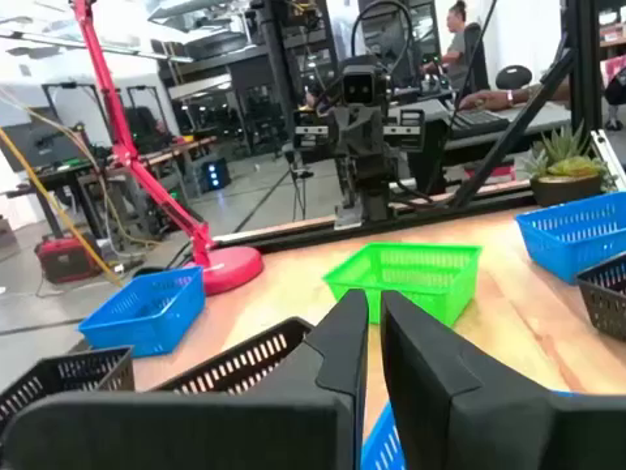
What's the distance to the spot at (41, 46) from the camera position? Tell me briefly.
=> About 4270 mm from the camera.
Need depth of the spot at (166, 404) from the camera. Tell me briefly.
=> Somewhere near 36 mm.
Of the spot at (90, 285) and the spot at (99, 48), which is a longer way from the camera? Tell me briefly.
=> Looks like the spot at (90, 285).
